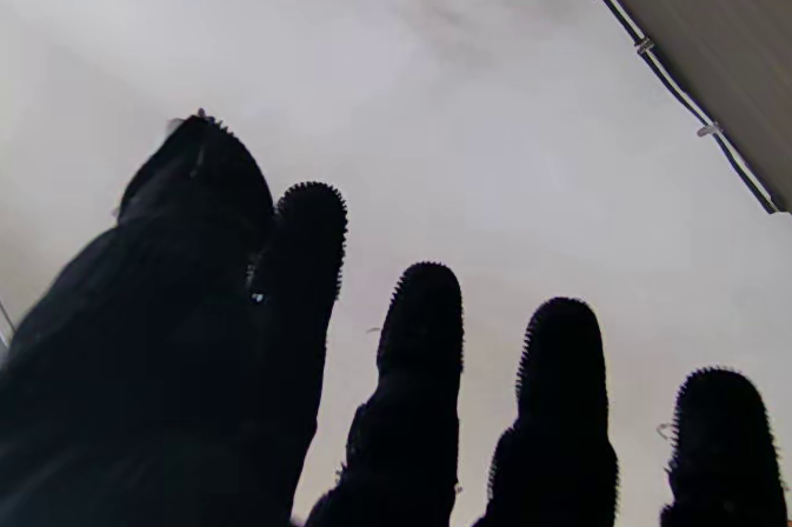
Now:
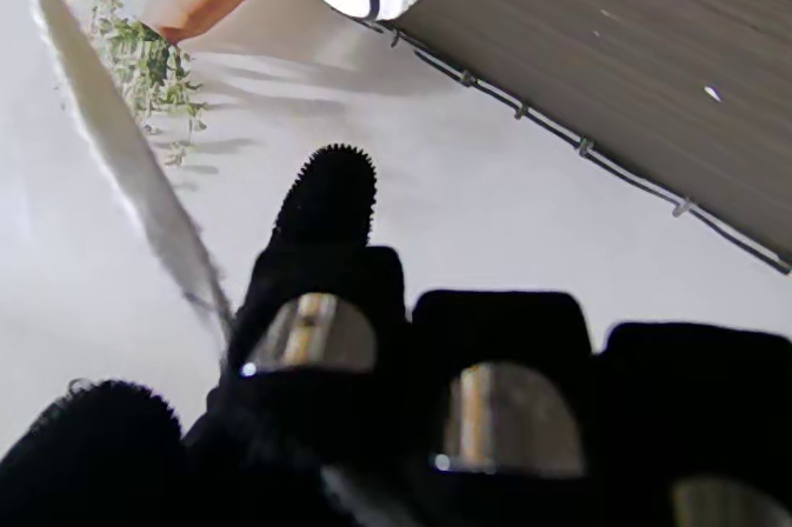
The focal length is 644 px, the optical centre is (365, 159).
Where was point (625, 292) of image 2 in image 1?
[622, 183]
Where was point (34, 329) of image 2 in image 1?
[80, 61]
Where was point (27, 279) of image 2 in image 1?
[78, 11]
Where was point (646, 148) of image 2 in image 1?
[700, 73]
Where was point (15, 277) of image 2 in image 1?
[67, 5]
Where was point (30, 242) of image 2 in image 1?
out of view
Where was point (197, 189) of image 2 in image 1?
out of view
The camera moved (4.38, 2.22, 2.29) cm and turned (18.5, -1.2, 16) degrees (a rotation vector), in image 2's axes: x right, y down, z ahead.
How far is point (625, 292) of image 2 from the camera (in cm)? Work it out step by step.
Same point in image 1: (622, 183)
Lens distortion: small
With the camera's turn undone = (622, 183) rotated by (-18.5, 1.2, -16) degrees = (677, 319)
Disparity in x = 677 - 625 = 52 px
Pixels from centre = 677 - 365 = 312 px
Depth = (focal length × move right - pixels from centre × move ahead) / disparity = (644 × 4.38 - 312 × 2.29) / 52 = (2820.72 - 714.48) / 52 = 2106.24 / 52 = 40.5 cm
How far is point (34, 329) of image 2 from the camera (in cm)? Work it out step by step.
Same point in image 1: (80, 61)
Lens distortion: small
With the camera's turn undone = (80, 61) rotated by (-18.5, 1.2, -16) degrees = (103, 350)
Disparity in x = 103 - 34 = 69 px
Pixels from centre = 103 - 365 = -262 px
Depth = (focal length × move right - pixels from centre × move ahead) / disparity = (644 × 4.38 - (-262) × 2.29) / 69 = (2820.72 - (-599.98)) / 69 = 3420.7 / 69 = 49.6 cm
